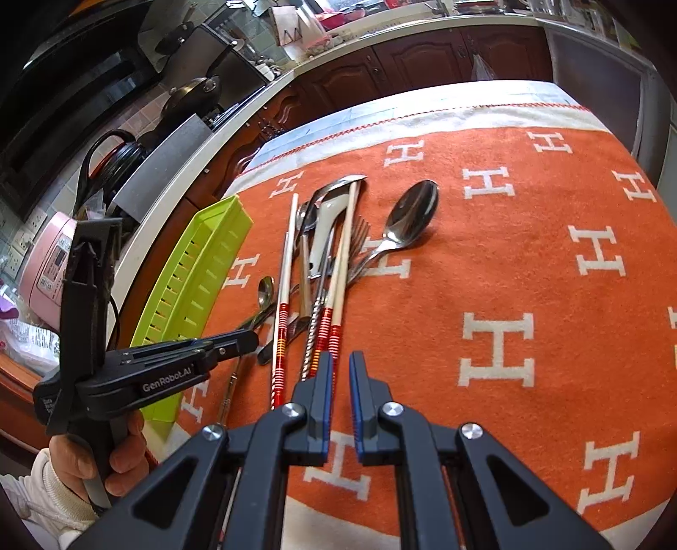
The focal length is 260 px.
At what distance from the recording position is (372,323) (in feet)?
0.58

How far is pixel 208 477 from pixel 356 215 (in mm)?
231

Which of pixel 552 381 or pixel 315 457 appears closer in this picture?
pixel 315 457

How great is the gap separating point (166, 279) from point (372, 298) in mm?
307

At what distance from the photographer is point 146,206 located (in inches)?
16.60

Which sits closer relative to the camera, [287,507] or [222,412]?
[287,507]

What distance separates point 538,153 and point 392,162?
16.5 cm

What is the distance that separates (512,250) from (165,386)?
0.753ft

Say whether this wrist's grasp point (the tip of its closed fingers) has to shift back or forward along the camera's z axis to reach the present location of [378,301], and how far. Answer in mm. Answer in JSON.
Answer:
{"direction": "forward", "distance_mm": 53}

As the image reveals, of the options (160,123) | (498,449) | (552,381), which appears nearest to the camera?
(498,449)

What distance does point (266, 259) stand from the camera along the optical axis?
27.4 cm

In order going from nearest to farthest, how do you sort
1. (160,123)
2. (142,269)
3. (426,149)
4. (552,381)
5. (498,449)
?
(498,449)
(552,381)
(426,149)
(142,269)
(160,123)

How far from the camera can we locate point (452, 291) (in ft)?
0.52

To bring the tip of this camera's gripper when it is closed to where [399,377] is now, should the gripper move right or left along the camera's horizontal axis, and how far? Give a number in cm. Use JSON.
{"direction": "right", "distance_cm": 3.5}

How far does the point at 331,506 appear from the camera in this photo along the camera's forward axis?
0.12 meters

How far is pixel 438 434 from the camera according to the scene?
7.0 centimetres

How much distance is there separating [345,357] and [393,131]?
0.30 metres

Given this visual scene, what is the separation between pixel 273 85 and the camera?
693 mm

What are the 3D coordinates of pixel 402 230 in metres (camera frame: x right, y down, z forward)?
(0.048, -0.047, 0.191)

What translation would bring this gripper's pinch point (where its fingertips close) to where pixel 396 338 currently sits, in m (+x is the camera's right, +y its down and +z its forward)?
(0.036, -0.006, 0.033)

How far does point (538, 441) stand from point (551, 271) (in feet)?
0.35

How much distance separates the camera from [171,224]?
0.45 m

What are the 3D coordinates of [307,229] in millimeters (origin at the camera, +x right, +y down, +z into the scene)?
(-31, -60, 247)

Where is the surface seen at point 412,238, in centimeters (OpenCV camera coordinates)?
(5.5, -4.0, 18.7)

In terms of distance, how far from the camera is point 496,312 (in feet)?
0.45

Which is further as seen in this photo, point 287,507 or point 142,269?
point 142,269

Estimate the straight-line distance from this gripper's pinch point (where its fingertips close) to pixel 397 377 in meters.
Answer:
0.04
